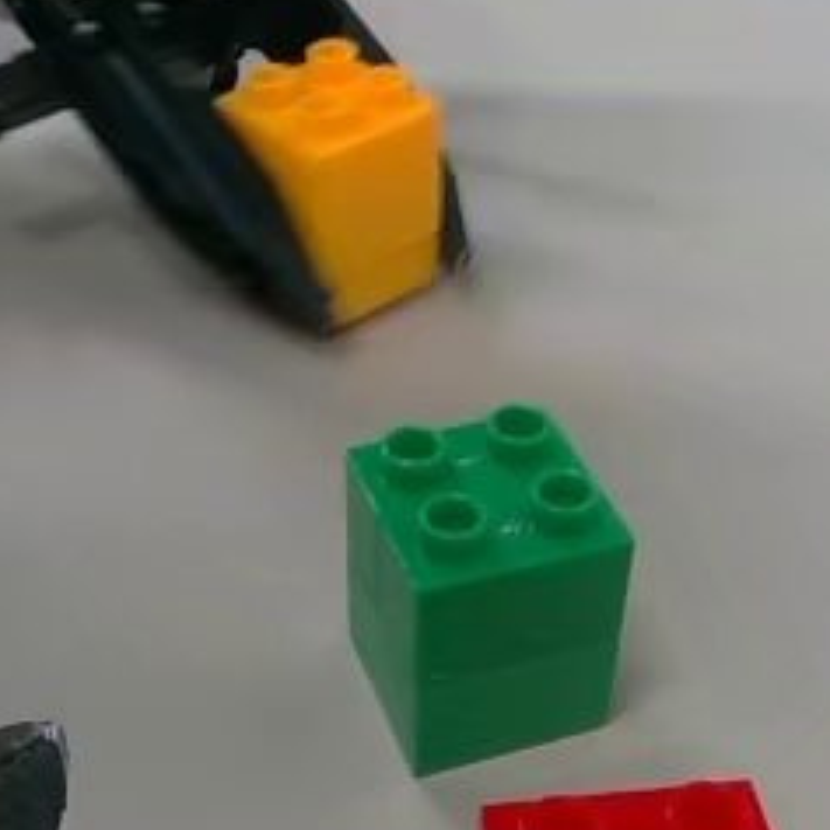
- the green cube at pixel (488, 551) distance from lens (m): 0.176
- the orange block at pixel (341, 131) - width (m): 0.033
